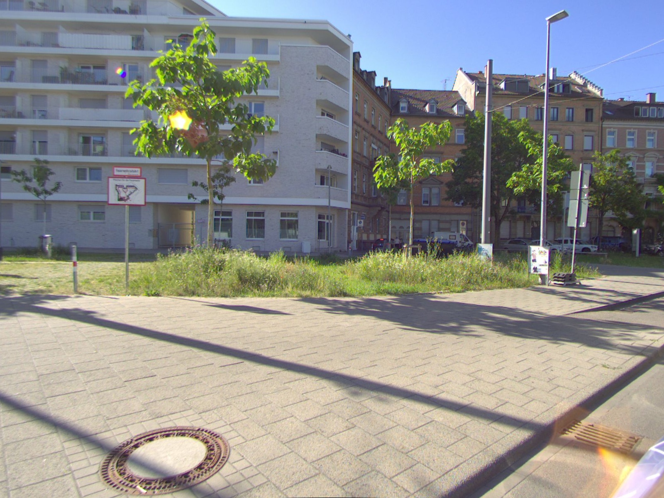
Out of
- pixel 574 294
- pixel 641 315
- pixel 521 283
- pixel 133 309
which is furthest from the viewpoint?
pixel 521 283

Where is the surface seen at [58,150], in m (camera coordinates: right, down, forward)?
(-21.93, -7.61, 33.01)

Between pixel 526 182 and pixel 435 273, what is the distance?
36.3ft

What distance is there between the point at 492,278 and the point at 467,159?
985 inches

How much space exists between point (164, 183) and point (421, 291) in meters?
29.2

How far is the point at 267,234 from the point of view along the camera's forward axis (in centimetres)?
3453

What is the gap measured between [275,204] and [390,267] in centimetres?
2318

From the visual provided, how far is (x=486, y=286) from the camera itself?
1156cm

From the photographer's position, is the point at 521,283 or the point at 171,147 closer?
the point at 171,147

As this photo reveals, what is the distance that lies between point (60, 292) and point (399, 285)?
7.61m

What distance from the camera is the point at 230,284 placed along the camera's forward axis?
380 inches

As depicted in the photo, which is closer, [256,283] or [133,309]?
[133,309]

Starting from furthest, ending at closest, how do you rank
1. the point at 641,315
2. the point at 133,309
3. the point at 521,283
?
the point at 521,283
the point at 641,315
the point at 133,309

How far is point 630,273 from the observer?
18502mm

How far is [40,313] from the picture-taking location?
6447mm

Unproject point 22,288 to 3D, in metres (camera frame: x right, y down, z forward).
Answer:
(-6.65, 0.81, 8.87)

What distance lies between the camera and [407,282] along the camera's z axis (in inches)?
453

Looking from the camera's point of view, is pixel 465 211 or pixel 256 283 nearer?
pixel 256 283

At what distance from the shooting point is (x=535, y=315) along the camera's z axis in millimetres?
7859

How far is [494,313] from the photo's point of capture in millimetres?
7758

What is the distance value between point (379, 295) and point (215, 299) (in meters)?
3.55

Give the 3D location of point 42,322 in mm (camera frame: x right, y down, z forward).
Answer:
(-4124, 1012, 5904)

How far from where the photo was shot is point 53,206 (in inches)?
1341
